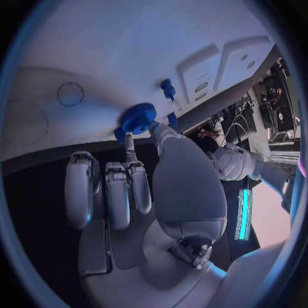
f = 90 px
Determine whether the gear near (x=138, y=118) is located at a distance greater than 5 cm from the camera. yep
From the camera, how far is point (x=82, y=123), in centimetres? 8.7
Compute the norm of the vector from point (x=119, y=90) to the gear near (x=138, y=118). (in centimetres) 5.2
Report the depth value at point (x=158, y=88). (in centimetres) 10.0
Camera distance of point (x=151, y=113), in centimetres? 13.1
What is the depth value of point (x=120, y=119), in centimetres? 12.8
